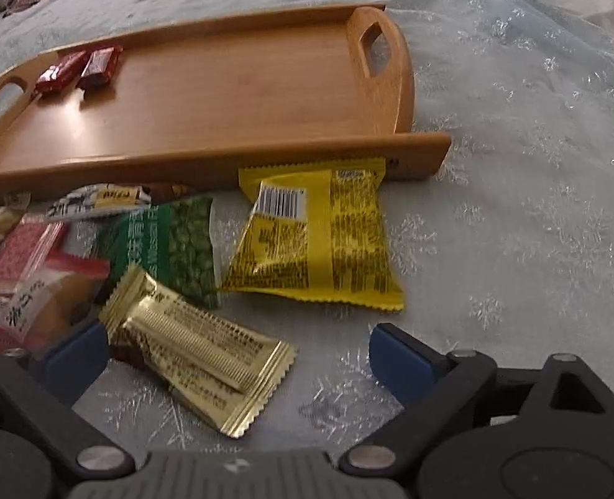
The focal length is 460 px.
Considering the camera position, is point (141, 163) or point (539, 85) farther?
point (539, 85)

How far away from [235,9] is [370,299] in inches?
17.48

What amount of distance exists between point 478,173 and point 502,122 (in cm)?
6.0

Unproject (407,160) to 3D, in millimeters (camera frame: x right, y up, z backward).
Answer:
(52, 45, -233)

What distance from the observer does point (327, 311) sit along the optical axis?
0.612ft

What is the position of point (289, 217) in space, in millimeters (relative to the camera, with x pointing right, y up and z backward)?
(-8, 15, -210)

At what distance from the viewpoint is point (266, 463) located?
0.181 ft

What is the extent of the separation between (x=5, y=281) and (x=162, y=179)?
10.2 cm

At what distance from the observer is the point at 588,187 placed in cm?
22.4

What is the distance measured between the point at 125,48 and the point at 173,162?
0.274 meters

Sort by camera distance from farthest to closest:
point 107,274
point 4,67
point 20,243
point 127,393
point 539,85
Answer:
point 4,67, point 539,85, point 20,243, point 107,274, point 127,393

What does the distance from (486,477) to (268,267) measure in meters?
0.144

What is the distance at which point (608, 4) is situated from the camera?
1.553 ft

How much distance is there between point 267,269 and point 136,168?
0.105 metres

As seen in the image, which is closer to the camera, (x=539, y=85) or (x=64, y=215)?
(x=64, y=215)

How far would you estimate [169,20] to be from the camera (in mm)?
496

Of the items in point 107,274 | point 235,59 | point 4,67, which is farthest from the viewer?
point 4,67

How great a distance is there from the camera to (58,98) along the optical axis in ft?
1.192

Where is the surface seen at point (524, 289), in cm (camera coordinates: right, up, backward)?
(9.4, -1.8, -18.4)

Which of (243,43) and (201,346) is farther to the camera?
(243,43)

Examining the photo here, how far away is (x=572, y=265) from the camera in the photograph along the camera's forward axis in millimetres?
189

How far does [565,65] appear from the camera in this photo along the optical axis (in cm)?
32.6

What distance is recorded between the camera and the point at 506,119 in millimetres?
276
